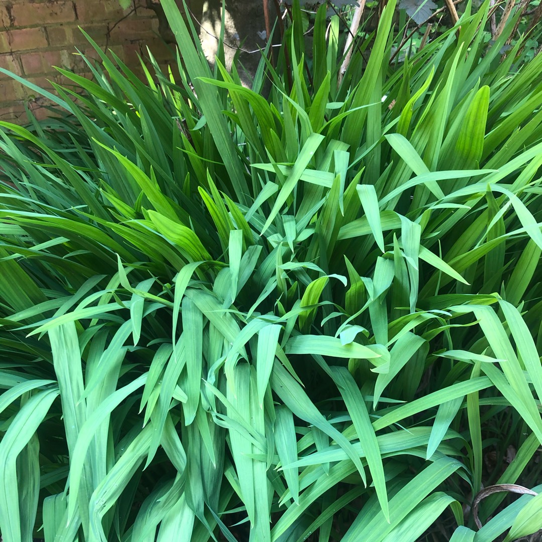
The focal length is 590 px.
Operator: Tell me the actual length of the red brick seen at (131, 31). (Unit: meters)
Robot: 0.20
Operator: Please tell me the depth of the red brick seen at (131, 31) as seen from the camera. (Unit: meters)
Robot: 2.71
